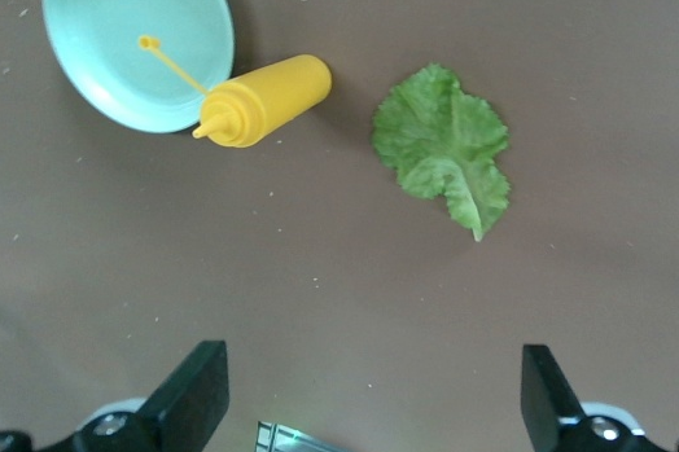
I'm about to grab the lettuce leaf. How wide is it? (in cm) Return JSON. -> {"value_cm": 15}
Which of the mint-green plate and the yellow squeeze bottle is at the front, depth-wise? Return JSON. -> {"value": "yellow squeeze bottle"}
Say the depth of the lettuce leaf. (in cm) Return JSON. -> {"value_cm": 46}
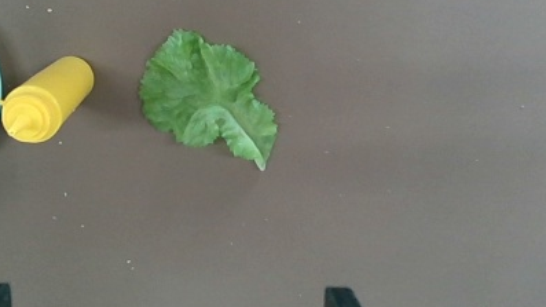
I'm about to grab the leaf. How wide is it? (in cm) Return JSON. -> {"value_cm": 15}
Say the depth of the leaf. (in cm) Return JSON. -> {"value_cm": 56}
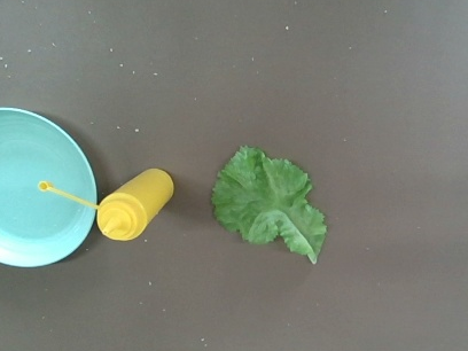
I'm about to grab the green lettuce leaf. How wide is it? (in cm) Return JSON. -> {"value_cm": 15}
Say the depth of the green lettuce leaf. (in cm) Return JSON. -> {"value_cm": 56}
